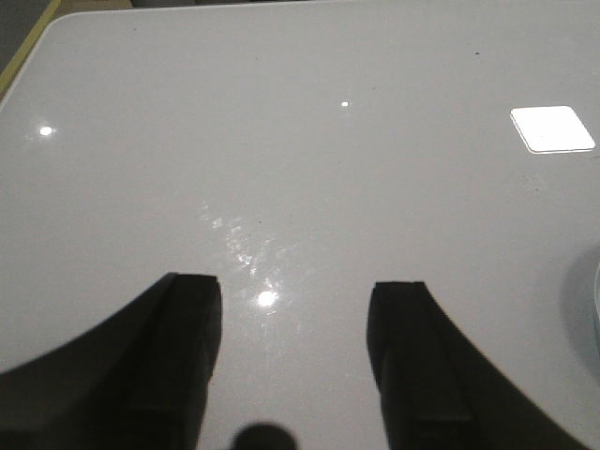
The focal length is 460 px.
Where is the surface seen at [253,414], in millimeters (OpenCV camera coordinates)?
(-33, 149, 327)

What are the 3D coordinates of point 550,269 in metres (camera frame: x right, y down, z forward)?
(0.215, 0.056, 0.400)

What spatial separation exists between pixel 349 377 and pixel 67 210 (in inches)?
12.56

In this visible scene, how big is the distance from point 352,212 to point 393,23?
37.8cm

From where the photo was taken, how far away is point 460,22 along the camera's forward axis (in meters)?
0.686

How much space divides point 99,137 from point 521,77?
52.4 cm

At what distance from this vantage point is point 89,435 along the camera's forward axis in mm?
66

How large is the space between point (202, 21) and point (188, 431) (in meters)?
0.725

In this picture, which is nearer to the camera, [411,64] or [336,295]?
[336,295]

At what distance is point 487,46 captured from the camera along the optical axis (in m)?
0.641

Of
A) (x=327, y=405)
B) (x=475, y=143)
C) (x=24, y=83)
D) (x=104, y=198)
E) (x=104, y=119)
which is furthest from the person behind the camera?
(x=24, y=83)

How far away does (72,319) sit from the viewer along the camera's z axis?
1.254 ft

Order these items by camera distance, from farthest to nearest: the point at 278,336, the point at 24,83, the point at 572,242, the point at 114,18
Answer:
the point at 114,18 > the point at 24,83 > the point at 572,242 > the point at 278,336

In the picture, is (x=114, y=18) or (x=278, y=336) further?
(x=114, y=18)

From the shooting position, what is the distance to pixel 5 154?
523 mm

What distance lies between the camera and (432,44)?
2.129 ft

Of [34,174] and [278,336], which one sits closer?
[278,336]

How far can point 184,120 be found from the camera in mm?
554

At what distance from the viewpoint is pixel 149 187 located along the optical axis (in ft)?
1.576

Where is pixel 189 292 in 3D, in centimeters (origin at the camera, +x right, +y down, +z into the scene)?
(-2.6, 2.0, 10.6)

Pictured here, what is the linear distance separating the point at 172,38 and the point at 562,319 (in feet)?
1.990

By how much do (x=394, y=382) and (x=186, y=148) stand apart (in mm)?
468

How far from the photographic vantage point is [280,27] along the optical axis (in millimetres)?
694
